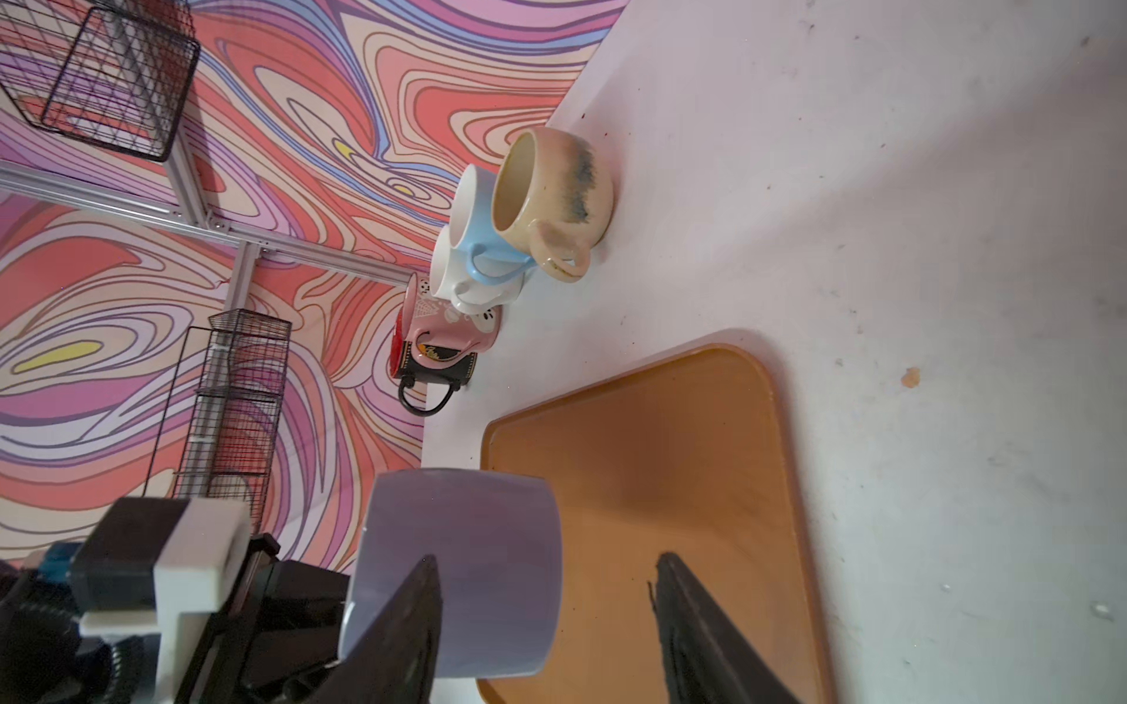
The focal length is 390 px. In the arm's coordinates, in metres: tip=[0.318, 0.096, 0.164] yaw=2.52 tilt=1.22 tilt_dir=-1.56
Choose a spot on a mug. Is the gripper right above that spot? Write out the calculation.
Mug: pixel (553, 192)
Spot straight below the gripper: (850, 559)
Offset right in the picture ≈ -0.109 m
Offset up in the picture ≈ 0.237 m
Picture right, in the arm's axes = (cos(yaw), sin(yaw)) = (cos(2.52), sin(2.52)) = (-0.813, 0.582)
Picture up, in the arm's axes = (-sin(yaw), cos(yaw)) = (-0.582, -0.813)
Move = offset right · picture right + offset up · picture up = -0.109 · (-0.813, 0.582) + 0.237 · (-0.582, -0.813) = (-0.049, -0.256) m
Target = tip + move = (0.318, 0.096) + (-0.049, -0.256) = (0.269, -0.160) m
Distance to move = √((-0.049)² + (-0.256)²) = 0.261 m
Lined up (within 0.02 m)? 0.261 ≥ 0.02, so no
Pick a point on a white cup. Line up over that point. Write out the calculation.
White cup: pixel (471, 297)
Spot straight below the gripper: (850, 559)
Offset right in the picture ≈ -0.300 m
Offset up in the picture ≈ 0.244 m
Picture right, in the arm's axes = (cos(yaw), sin(yaw)) = (cos(2.52), sin(2.52)) = (-0.813, 0.582)
Picture up, in the arm's axes = (-sin(yaw), cos(yaw)) = (-0.582, -0.813)
Move = offset right · picture right + offset up · picture up = -0.300 · (-0.813, 0.582) + 0.244 · (-0.582, -0.813) = (0.102, -0.373) m
Target = tip + move = (0.318, 0.096) + (0.102, -0.373) = (0.420, -0.277) m
Distance to move = √(0.102² + (-0.373)²) = 0.387 m
Lined up before the move (within 0.02 m)? 0.387 ≥ 0.02, so no
